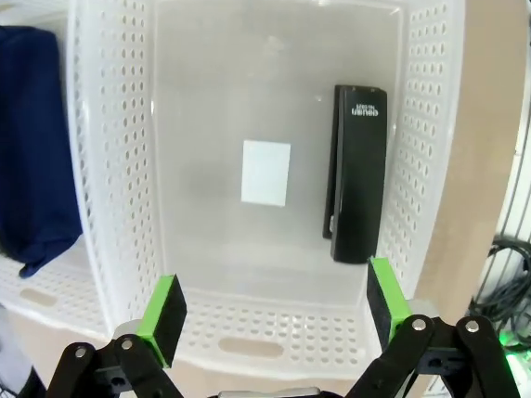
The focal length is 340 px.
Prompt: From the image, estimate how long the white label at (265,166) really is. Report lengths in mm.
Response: 50 mm

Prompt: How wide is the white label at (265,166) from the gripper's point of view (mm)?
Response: 34 mm

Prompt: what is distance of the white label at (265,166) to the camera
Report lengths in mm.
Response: 258 mm

